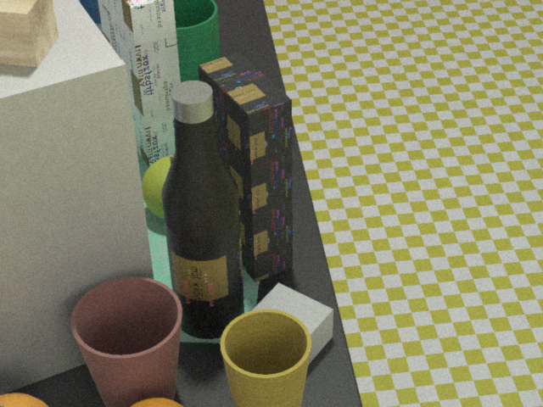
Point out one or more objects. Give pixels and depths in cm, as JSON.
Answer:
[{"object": "cup", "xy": [130, 330], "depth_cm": 80.1}]

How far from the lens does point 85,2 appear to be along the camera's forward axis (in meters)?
1.153

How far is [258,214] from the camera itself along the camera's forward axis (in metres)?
0.845

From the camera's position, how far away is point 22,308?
0.759 m

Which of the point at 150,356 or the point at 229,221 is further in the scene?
the point at 229,221

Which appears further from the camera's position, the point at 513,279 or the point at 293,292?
the point at 513,279

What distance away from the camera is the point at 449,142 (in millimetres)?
2224

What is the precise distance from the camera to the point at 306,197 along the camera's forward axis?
98.4cm

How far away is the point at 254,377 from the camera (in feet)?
2.278

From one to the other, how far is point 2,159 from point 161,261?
271 mm

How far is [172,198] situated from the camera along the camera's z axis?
2.484ft

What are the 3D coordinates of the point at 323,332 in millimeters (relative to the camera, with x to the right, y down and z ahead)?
(43, 107, 824)

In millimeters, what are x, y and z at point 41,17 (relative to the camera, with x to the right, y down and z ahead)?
(-154, -124, 668)

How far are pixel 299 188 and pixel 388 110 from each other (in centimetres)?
136.1

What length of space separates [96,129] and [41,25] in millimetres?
79

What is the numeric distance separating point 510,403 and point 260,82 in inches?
41.41

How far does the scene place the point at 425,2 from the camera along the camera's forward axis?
2.698 meters

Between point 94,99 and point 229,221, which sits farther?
point 229,221
